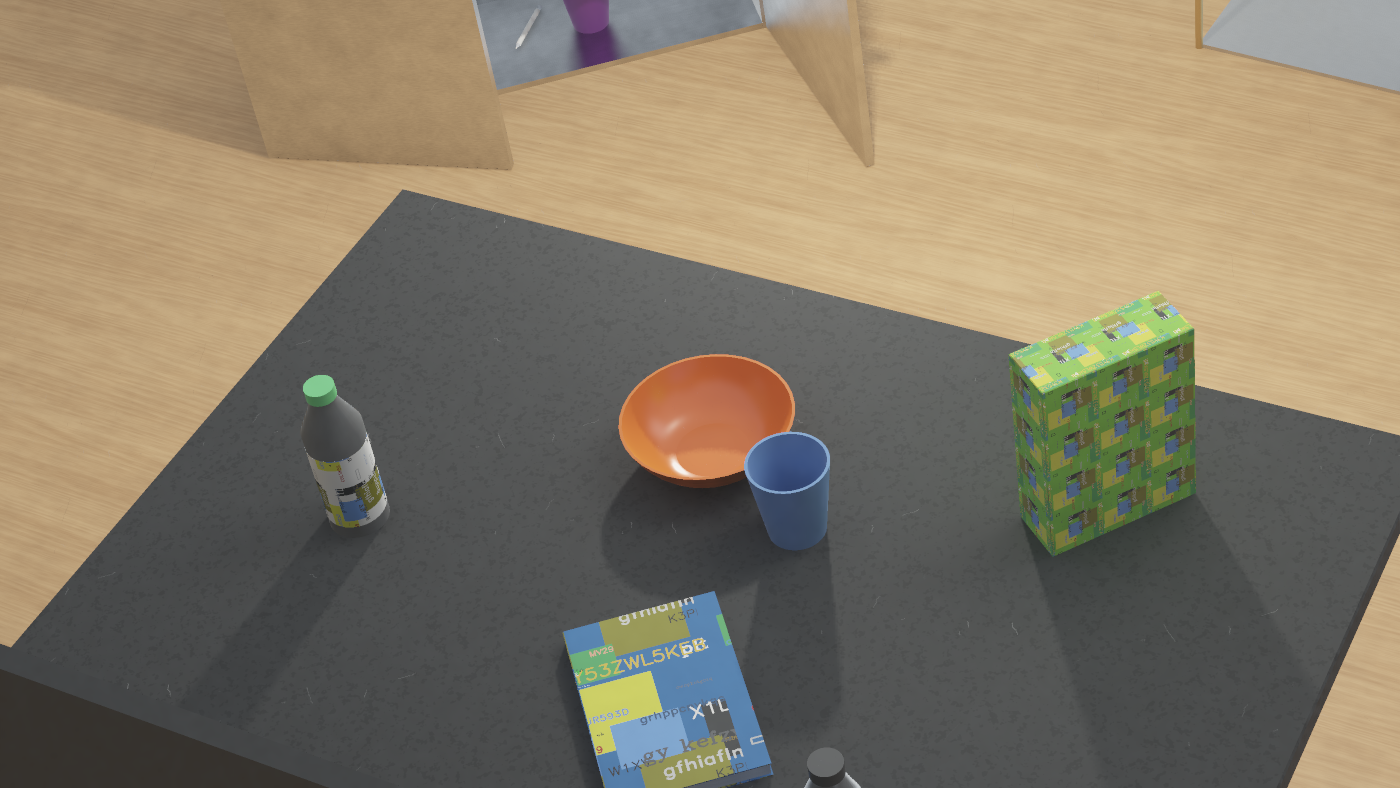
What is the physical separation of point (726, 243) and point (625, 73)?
475 millimetres

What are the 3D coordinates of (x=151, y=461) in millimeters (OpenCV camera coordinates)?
(-786, 97, 3880)

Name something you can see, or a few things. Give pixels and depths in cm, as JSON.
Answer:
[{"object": "book", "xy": [667, 699], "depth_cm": 243.4}, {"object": "box", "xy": [1104, 422], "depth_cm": 243.0}]

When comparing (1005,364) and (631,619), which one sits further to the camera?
(1005,364)

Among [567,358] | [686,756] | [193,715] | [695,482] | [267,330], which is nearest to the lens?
[193,715]

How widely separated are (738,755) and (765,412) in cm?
42.6

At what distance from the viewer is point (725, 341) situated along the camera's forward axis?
109.79 inches

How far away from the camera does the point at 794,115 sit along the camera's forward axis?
4.255m

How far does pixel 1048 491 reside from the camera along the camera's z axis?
2456 millimetres

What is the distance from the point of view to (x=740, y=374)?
269.7 cm

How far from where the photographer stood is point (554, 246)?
9.626 ft

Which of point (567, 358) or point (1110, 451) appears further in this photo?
point (567, 358)

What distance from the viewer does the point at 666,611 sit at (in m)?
2.510

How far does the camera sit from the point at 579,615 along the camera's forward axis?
2543 millimetres

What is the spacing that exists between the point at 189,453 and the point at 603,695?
58.5 centimetres

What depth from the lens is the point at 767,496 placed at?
250.7cm

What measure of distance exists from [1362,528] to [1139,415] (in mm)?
242

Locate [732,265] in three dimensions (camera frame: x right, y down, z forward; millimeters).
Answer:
(48, -191, 4018)
